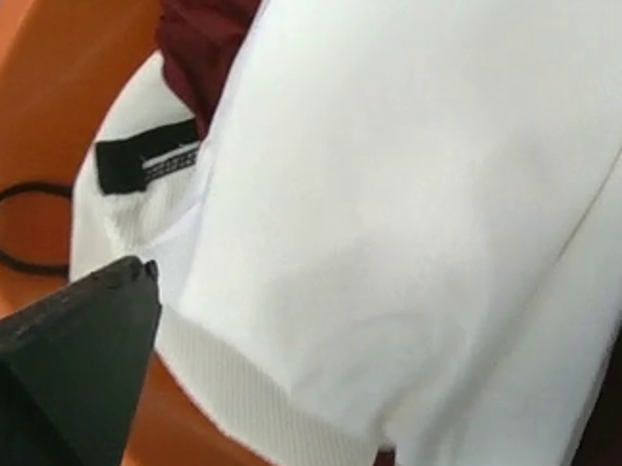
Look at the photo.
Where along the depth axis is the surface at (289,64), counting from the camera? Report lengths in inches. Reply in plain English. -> Seen from the camera, the surface at (289,64) lies at a depth of 8.9 inches.
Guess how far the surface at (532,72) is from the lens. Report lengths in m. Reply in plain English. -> In camera coordinates, the surface at (532,72) has a depth of 0.167 metres.
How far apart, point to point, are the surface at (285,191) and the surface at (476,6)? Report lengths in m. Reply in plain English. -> The distance separating the surface at (285,191) and the surface at (476,6) is roughly 0.069 metres.
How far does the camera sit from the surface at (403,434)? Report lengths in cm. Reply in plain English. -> Relative to the camera, the surface at (403,434) sits at a depth of 18.6 centimetres.
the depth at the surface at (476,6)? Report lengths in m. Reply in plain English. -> The estimated depth of the surface at (476,6) from the camera is 0.179 metres.
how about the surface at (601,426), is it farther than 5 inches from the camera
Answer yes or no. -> yes
